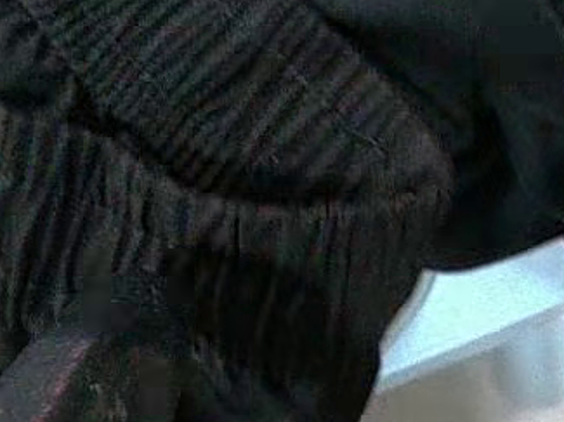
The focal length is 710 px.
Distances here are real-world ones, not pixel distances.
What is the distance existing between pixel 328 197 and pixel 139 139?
3.0 centimetres

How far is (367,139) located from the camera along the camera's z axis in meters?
0.115

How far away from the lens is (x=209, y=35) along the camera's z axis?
114 mm

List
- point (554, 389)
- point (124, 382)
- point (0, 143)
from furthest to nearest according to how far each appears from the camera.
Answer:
point (554, 389), point (0, 143), point (124, 382)

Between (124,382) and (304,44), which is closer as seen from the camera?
(124,382)

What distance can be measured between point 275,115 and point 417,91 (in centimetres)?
2.9

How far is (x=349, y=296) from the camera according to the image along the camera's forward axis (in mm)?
119

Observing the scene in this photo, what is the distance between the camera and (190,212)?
0.364 ft

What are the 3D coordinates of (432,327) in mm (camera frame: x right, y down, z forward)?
(89, 69, 406)

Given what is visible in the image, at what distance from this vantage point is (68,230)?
0.349 ft

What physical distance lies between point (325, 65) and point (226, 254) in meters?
0.034

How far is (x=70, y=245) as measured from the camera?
10.7cm

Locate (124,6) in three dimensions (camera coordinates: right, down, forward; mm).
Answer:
(-24, -31, 115)

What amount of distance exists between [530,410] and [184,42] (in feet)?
1.982

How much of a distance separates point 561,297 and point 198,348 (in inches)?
13.07

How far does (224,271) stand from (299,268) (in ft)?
0.039

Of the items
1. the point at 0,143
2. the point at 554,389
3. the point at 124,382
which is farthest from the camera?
the point at 554,389

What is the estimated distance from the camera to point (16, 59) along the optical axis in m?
0.114

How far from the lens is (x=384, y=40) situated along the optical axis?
4.71 inches

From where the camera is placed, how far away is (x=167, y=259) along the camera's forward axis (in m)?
0.112

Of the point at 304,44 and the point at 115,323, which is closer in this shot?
the point at 115,323

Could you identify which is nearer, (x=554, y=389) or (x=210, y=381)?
(x=210, y=381)

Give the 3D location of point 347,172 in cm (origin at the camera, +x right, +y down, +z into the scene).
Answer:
(1.1, -0.6, 11.5)
